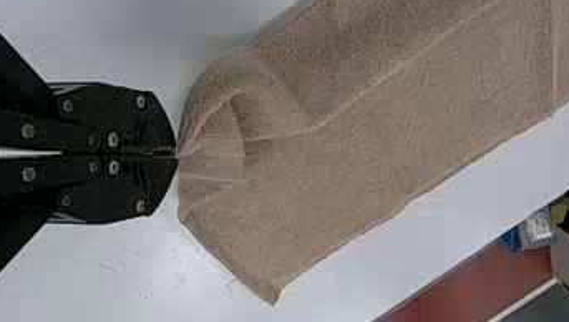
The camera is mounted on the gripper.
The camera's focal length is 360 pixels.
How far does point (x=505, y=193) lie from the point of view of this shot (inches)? Approximately 17.6 inches.
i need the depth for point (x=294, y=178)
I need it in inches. 13.5 inches, roughly.
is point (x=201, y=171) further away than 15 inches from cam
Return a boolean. False
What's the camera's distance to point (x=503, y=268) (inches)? Point (x=503, y=268) sits about 87.2 inches away.
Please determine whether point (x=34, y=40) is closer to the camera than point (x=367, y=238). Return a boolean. True
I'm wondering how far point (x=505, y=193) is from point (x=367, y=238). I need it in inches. ~7.7 inches
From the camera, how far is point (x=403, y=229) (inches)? I'd estimate 16.6 inches.
